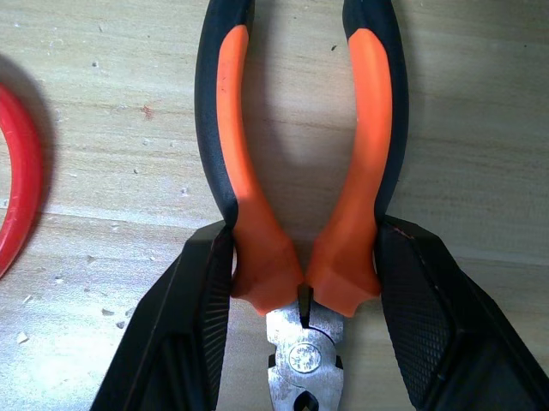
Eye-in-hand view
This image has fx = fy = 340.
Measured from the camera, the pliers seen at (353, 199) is 9 centimeters away.
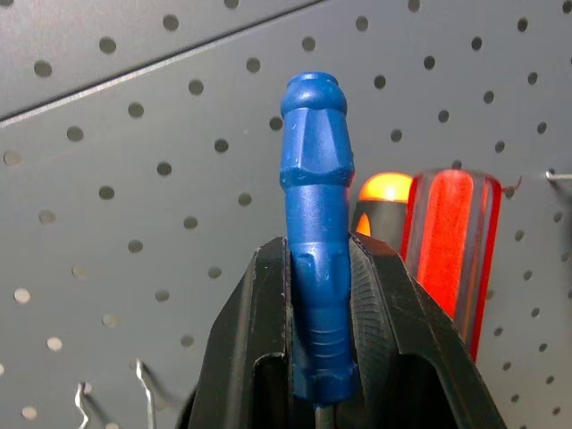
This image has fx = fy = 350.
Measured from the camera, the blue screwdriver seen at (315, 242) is 9 centimeters away.
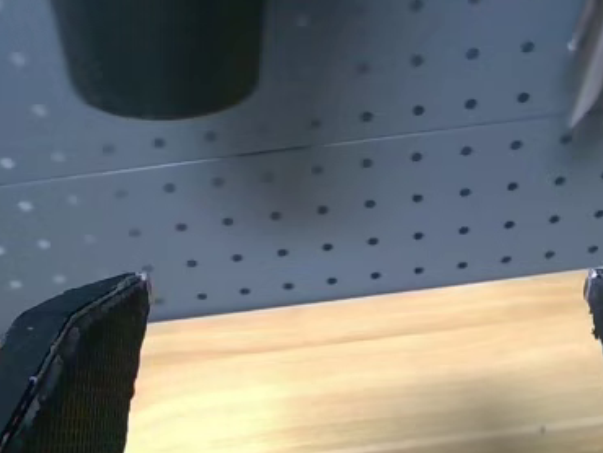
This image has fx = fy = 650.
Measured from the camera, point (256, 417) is 30 centimeters away.
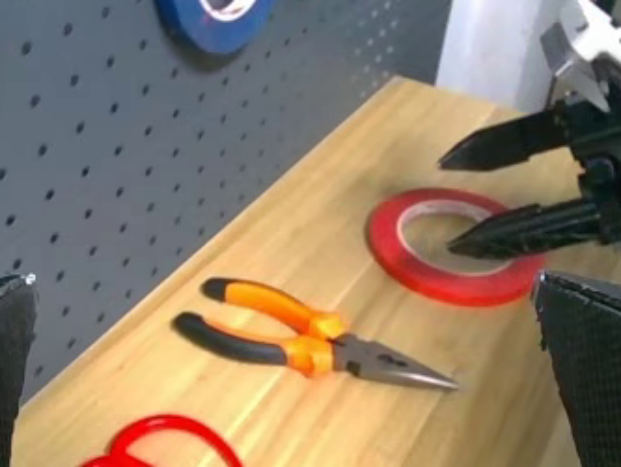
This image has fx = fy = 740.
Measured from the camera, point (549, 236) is 43 centimeters away.
